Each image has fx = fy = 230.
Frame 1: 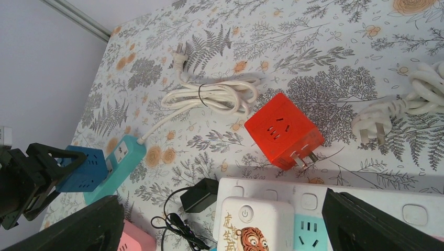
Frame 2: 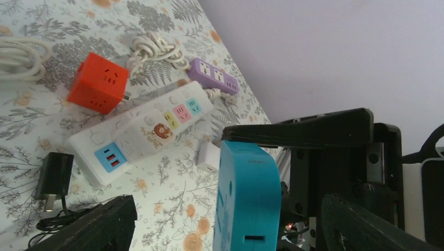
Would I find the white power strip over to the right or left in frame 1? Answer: Right.
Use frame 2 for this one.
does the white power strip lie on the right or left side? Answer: Left.
